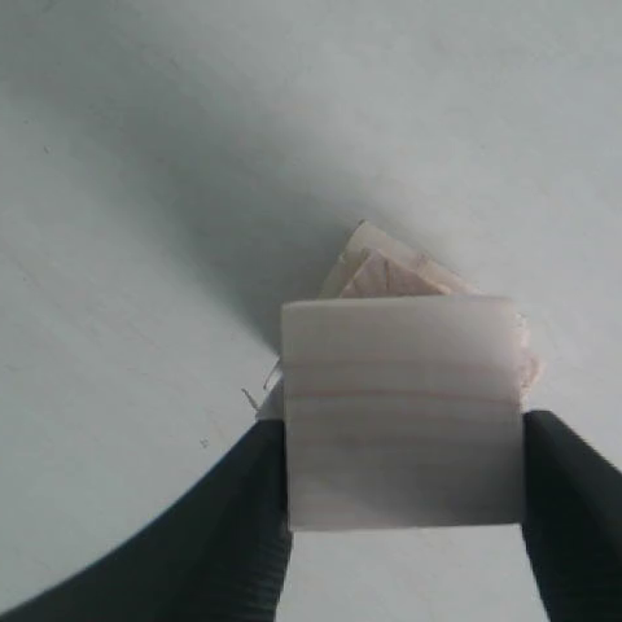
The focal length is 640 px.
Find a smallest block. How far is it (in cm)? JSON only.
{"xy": [402, 401], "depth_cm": 11.2}
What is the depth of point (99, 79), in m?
0.33
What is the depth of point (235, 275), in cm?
33.6
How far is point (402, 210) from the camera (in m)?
0.34
